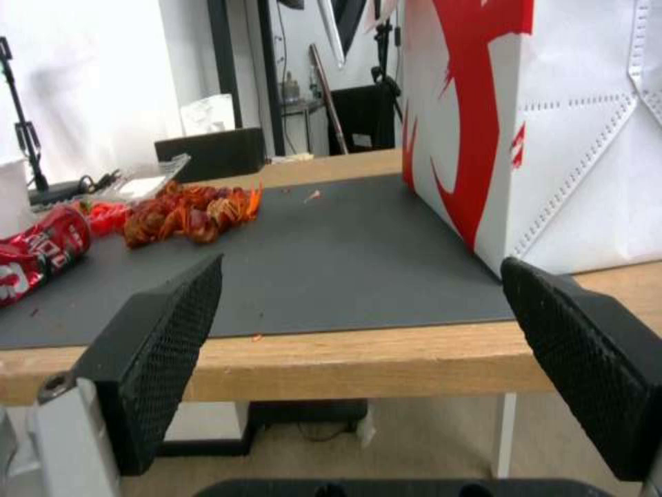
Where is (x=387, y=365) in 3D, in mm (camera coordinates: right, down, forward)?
(32, 52, 197)

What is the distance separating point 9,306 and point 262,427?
1.01 m

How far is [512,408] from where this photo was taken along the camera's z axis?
2.958ft

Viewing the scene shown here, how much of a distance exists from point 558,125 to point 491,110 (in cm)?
4.3

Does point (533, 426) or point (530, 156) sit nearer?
point (530, 156)

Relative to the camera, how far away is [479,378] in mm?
190

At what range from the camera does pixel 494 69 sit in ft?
0.75

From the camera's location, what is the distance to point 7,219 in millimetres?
510

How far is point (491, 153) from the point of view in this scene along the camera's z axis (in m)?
0.24

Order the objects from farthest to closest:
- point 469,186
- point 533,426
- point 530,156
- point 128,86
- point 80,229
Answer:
point 533,426 > point 128,86 > point 80,229 > point 469,186 > point 530,156

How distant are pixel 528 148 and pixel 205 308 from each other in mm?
213

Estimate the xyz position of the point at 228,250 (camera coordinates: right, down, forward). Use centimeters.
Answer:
(-11.9, 0.2, 38.3)

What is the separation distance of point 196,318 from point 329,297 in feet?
0.56

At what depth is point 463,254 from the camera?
29.3 centimetres

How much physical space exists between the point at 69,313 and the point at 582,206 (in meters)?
0.43

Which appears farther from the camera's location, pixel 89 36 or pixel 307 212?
pixel 89 36

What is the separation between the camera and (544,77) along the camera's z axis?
0.21m

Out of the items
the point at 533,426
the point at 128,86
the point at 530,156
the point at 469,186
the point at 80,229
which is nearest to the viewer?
the point at 530,156

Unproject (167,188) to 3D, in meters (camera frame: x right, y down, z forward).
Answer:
(-0.279, -0.076, 0.563)

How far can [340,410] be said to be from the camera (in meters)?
1.22

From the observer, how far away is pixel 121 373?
0.07 m

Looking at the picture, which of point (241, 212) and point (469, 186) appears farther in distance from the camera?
point (241, 212)

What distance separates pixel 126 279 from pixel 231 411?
34.18 inches
